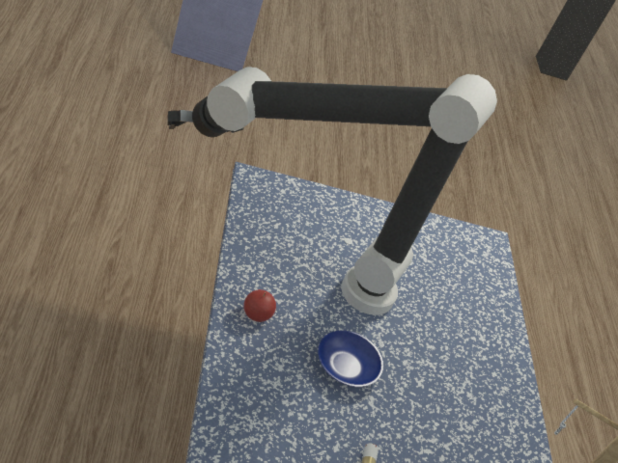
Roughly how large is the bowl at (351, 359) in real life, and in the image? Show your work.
True span ≈ 13.4 cm
Endpoints: (326, 334), (373, 381)
Span in pixels = √((373 - 326)² + (381 - 334)²) = 66 px
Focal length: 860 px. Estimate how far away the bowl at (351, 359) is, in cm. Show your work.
Depth = focal length · true span / span in pixels = 860 · 13.4 / 66 = 174.6 cm
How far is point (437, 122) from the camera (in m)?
1.553
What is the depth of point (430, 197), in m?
1.673
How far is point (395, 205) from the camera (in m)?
1.728
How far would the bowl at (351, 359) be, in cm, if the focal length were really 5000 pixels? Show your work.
Depth = focal length · true span / span in pixels = 5000 · 13.4 / 66 = 1015.2 cm
